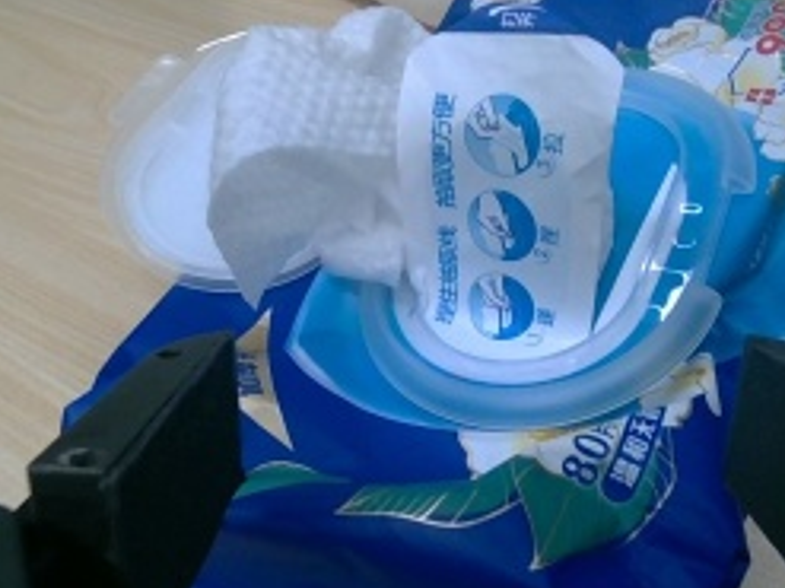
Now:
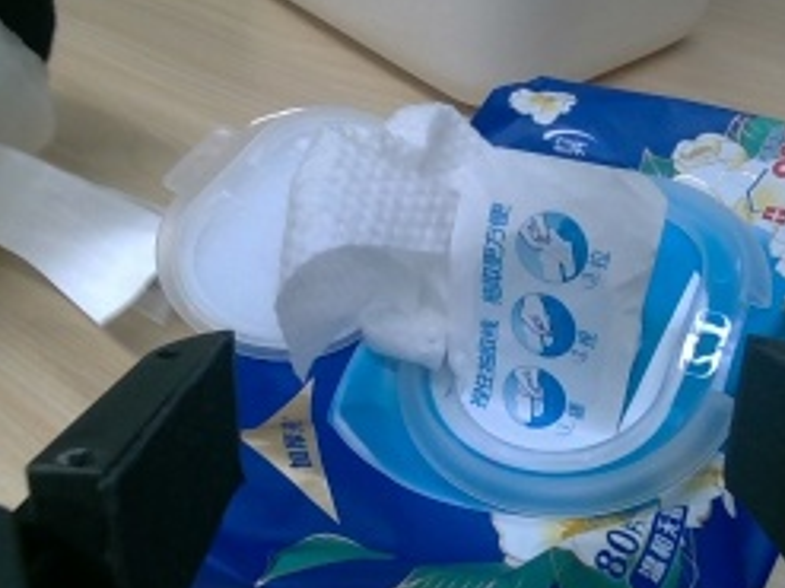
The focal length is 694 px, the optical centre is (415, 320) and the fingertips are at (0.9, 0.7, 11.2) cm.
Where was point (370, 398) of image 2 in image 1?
[330, 325]
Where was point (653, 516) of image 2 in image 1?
[627, 418]
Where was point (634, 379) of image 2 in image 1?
[607, 280]
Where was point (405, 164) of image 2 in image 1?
[344, 65]
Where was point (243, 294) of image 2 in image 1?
[190, 225]
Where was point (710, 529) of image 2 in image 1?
[690, 428]
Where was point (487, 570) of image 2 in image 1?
[447, 486]
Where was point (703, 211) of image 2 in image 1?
[681, 99]
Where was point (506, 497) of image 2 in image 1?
[475, 413]
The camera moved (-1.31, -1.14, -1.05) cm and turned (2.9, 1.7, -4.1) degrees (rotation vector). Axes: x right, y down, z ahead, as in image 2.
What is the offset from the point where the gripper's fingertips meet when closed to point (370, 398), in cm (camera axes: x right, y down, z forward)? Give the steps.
In image 1: (330, 325)
Lens distortion: small
Corrected for the turn = (330, 325) rotated by (-2.9, -1.7, 4.1) degrees = (307, 353)
Disparity in x = 307 - 370 = -63 px
Pixels from centre = 307 - 415 = -108 px
Depth = (focal length * move right - pixels from centre * move ahead) / disparity = (694 * (-1.31) - (-108) * (-1.05)) / (-63) = (-909.14 - 113.4) / (-63) = -1022.54 / (-63) = 16.2 cm
Right of the camera = (x - centre x) * depth / focal length = (370 - 415) * 16.2 / 694 = -1.1 cm
Down from the camera = (y - centre y) * depth / focal length = (398 - 320) * 16.2 / 694 = 1.8 cm
From the fingertips = (right, down, depth) - fingertips = (-1.1, 1.8, 16.2) - (0.9, 0.7, 11.2) = (-2.0, 1.1, 5.0) cm
If I closed now, would that point be between the fingertips? no
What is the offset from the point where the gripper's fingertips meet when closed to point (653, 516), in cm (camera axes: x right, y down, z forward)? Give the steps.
In image 1: (627, 418)
Lens distortion: small
Corrected for the turn = (627, 418) rotated by (-2.9, -1.7, 4.1) degrees = (598, 467)
Disparity in x = 598 - 653 = -55 px
Pixels from centre = 598 - 415 = 183 px
Depth = (focal length * move right - pixels from centre * move ahead) / disparity = (694 * (-1.31) - 183 * (-1.05)) / (-55) = (-909.14 - (-192.15)) / (-55) = -716.99 / (-55) = 13.0 cm
Right of the camera = (x - centre x) * depth / focal length = (653 - 415) * 13.0 / 694 = 4.5 cm
Down from the camera = (y - centre y) * depth / focal length = (516 - 320) * 13.0 / 694 = 3.7 cm
From the fingertips = (right, down, depth) - fingertips = (4.5, 3.7, 13.0) - (0.9, 0.7, 11.2) = (3.6, 3.0, 1.8) cm
If I closed now, would that point be between the fingertips? no
